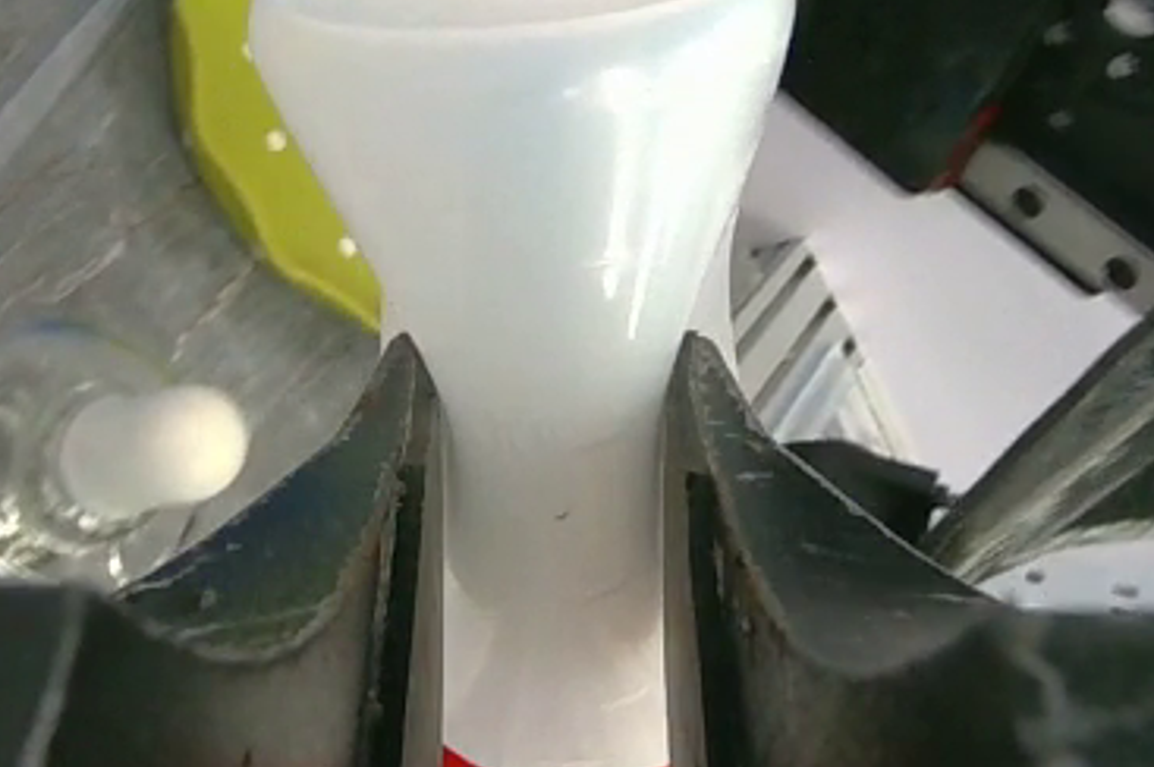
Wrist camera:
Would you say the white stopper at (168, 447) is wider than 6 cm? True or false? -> false
